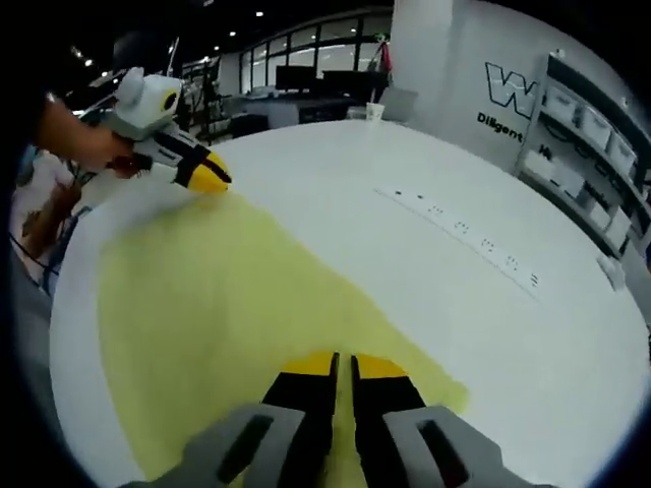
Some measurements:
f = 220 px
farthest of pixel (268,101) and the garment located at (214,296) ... Pixel (268,101)
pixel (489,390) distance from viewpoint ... 0.107 m
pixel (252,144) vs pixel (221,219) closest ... Pixel (221,219)
